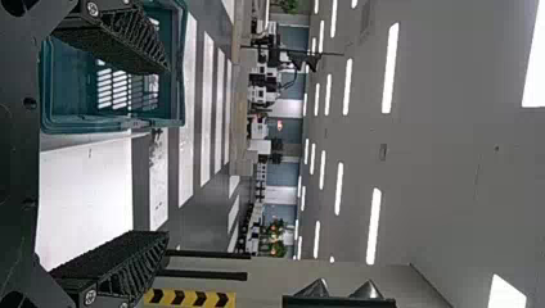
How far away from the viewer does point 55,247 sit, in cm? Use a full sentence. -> Looking through the camera, point 55,247 is about 41.7 centimeters away.
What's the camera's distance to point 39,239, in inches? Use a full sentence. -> From the viewpoint of this photo, point 39,239 is 15.2 inches away.
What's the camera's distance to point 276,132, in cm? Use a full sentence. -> The camera is separated from point 276,132 by 1246.1 centimeters.
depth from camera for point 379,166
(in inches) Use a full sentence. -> From the lens, point 379,166 is about 167.1 inches away.
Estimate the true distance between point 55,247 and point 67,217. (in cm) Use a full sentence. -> The segment joining point 55,247 and point 67,217 has a length of 4.5 centimeters.
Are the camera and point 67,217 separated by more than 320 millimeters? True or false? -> True
